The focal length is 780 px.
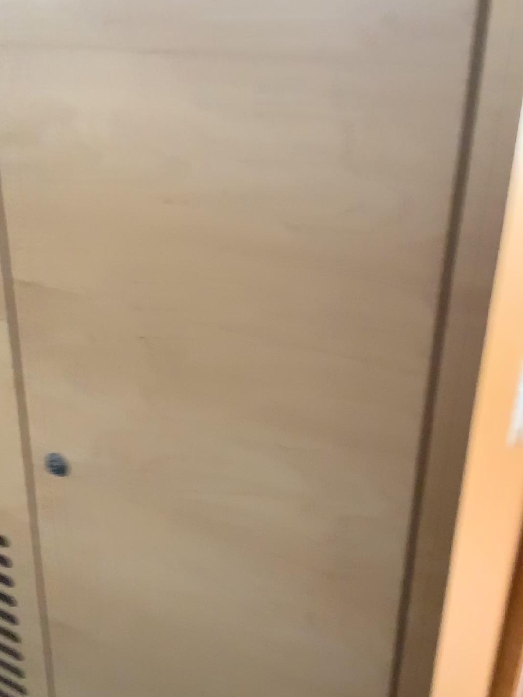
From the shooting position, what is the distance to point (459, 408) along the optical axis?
2.31 feet

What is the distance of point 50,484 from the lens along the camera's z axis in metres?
1.03

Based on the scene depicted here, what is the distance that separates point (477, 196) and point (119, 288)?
1.31 ft

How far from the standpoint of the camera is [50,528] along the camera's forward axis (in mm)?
1060

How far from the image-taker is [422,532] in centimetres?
76

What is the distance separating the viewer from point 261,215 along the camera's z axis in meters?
0.74

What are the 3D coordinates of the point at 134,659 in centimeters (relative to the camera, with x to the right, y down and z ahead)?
(-18, 43, 107)

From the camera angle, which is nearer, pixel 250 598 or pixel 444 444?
pixel 444 444

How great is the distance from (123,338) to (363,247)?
315 millimetres

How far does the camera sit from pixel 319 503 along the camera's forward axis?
32.0 inches

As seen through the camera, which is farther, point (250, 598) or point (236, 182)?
point (250, 598)

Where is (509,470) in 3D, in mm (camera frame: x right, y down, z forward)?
(320, 157, 1003)

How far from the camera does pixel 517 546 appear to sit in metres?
1.26

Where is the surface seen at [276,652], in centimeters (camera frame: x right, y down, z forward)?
(2, 36, 92)

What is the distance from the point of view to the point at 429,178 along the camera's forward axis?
646 millimetres

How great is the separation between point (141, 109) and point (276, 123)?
15cm

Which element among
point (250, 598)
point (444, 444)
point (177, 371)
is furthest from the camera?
point (250, 598)

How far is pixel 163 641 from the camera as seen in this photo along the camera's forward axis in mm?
1020

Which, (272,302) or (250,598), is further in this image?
(250,598)

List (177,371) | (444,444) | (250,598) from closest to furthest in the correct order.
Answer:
1. (444,444)
2. (177,371)
3. (250,598)

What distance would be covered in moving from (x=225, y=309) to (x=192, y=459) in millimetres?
194

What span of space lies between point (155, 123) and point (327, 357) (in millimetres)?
282

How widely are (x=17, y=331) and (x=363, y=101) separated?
53cm
